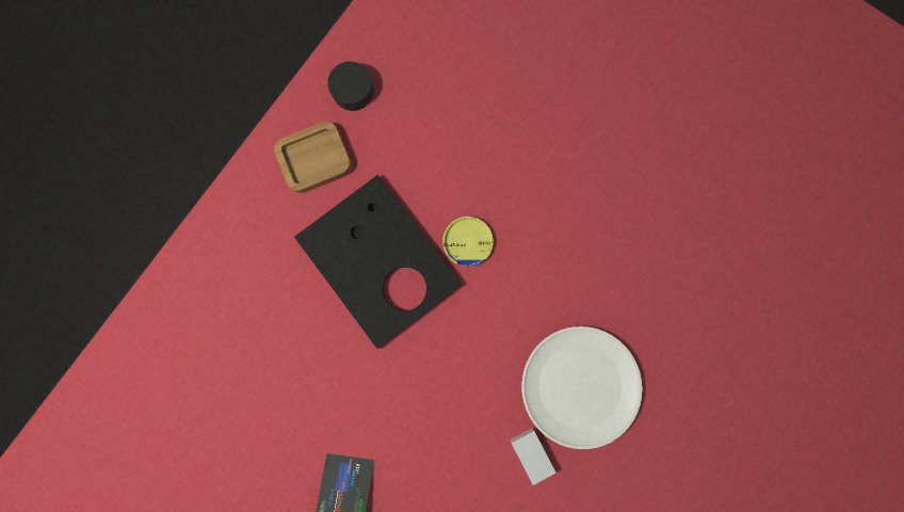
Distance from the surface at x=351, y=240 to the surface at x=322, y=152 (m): 0.118m
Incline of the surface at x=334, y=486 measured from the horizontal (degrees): 14 degrees
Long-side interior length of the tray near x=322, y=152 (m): 0.064m
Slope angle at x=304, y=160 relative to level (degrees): 0 degrees
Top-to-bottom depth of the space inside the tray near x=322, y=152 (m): 0.009m
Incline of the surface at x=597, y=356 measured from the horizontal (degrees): 0 degrees
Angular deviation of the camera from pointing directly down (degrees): 5 degrees
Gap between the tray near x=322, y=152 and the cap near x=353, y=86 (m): 0.027m
